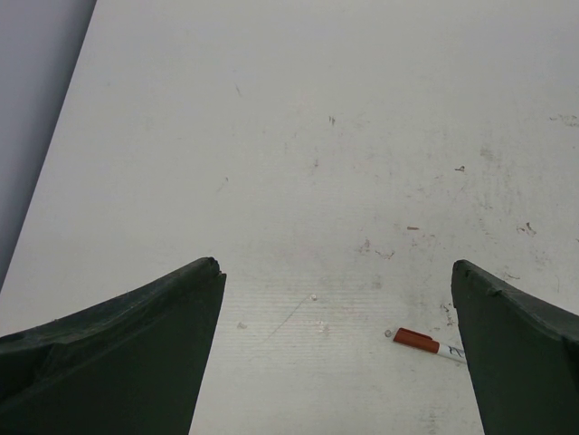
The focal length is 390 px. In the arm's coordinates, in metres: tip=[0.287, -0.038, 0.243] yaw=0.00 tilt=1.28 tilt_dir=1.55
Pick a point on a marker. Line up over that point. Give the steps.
Marker: at (407, 337)
Going straight down, the gripper lands at: (324, 336)
Offset right in the picture ≈ 0.077 m
Offset up in the picture ≈ 0.000 m
Picture right, in the arm's axes = (cos(yaw), sin(yaw)) = (cos(0.00), sin(0.00)) = (1.000, 0.000)
Picture up, in the arm's axes = (-sin(yaw), cos(yaw)) = (0.000, 1.000)
Move = offset right * picture right + offset up * picture up = 0.077 * (1.000, 0.000) + 0.000 * (0.000, 1.000) = (0.077, 0.000) m
Target = tip + move = (0.287, -0.038) + (0.077, 0.000) = (0.364, -0.038) m
Length of the move = sqrt(0.077^2 + 0.000^2) = 0.077 m
Lined up before moving (within 0.02 m)? 0.077 >= 0.02, so no
